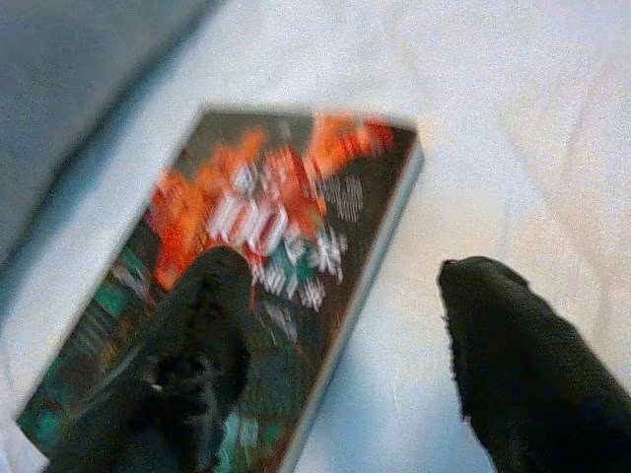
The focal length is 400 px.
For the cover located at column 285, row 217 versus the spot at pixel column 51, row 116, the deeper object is the spot at pixel column 51, row 116.
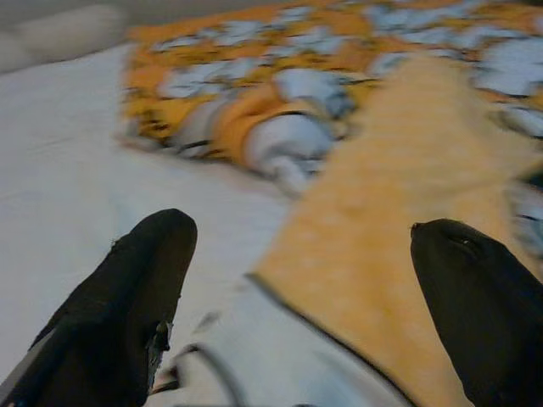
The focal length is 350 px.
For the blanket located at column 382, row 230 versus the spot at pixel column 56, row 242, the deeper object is the spot at pixel column 56, row 242.
